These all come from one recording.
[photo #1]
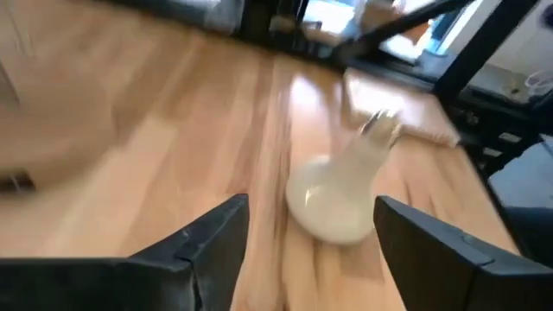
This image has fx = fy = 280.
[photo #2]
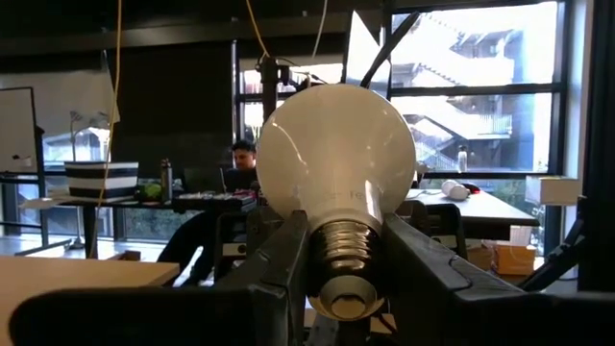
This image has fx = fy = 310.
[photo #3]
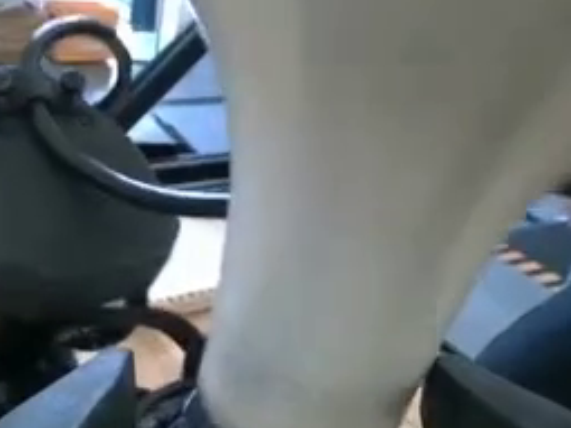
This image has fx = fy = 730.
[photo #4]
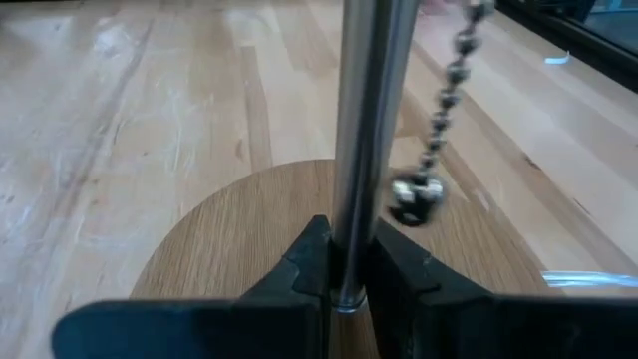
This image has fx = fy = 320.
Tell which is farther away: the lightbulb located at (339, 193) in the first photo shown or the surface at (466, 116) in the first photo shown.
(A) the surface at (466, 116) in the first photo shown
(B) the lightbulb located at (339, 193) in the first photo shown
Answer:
(A)
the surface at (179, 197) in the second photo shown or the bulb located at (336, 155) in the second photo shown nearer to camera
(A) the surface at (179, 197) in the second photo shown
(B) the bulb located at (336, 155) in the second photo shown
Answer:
(B)
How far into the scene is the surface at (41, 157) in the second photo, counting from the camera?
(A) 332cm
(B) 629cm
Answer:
(A)
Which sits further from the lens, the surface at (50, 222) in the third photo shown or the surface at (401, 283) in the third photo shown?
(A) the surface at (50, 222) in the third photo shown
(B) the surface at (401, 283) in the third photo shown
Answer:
(A)
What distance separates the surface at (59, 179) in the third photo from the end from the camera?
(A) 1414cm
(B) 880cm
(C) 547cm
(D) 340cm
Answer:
(D)
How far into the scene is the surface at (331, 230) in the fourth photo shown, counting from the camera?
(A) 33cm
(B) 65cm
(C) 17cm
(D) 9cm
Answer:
(D)
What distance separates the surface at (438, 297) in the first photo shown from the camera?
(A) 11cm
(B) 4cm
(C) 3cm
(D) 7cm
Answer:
(D)
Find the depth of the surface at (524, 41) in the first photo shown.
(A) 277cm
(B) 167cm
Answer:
(A)
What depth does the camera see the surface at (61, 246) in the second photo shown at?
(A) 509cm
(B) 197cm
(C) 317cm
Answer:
(C)
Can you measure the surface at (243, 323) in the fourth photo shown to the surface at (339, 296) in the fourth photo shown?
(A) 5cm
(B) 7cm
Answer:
(B)
